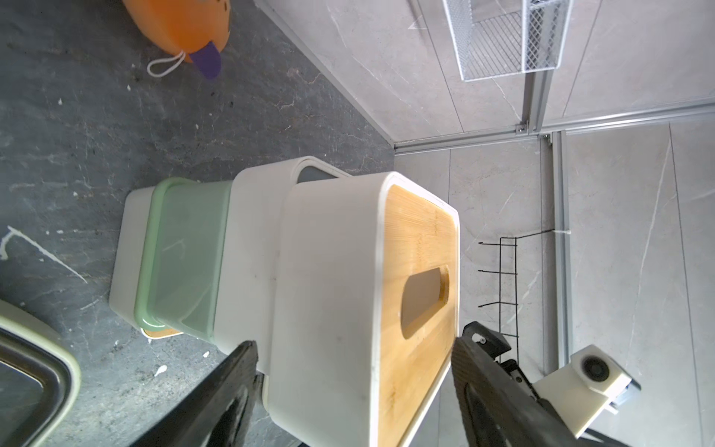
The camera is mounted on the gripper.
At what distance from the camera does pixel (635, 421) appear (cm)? 54.6
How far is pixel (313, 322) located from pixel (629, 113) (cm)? 91.0
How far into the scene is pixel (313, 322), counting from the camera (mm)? 118
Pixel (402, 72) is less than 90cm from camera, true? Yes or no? Yes
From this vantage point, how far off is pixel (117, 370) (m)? 0.265
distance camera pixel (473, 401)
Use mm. 83
